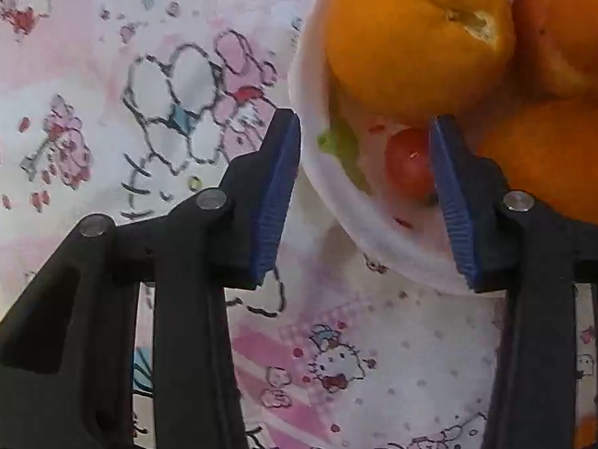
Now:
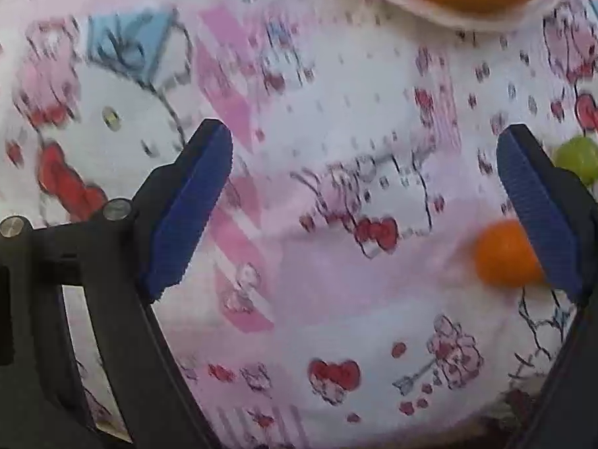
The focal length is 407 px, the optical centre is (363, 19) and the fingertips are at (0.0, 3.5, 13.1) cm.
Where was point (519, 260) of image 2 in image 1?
out of view
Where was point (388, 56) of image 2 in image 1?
[460, 329]
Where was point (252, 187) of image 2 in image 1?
out of view
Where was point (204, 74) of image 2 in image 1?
[256, 393]
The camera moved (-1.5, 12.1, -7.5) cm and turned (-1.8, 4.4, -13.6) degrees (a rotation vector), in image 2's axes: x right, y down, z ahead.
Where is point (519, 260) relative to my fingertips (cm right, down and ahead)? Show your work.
Match in image 1: out of view, so can't triangulate
Estimated depth: about 16.2 cm
Right of the camera: about 7.6 cm
Down from the camera: about 11.7 cm
From the fingertips = (right, down, depth) - fingertips = (7.6, 11.7, 16.2) - (0.0, 3.5, 13.1) = (7.6, 8.2, 3.1) cm
Between the fingers? no
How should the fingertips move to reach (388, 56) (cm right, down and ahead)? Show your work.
Match in image 1: (460, 329)
Lens distortion: too large to triangulate
Estimated depth: about 22.7 cm
Right of the camera = (x - centre x) * depth / focal length = (388 - 363) * 22.7 / 407 = 1.4 cm
Down from the camera = (y - centre y) * depth / focal length = (56 - 19) * 22.7 / 407 = 2.1 cm
From the fingertips = (right, down, depth) - fingertips = (1.4, 2.1, 22.7) - (0.0, 3.5, 13.1) = (1.4, -1.4, 9.6) cm
Between the fingers? no
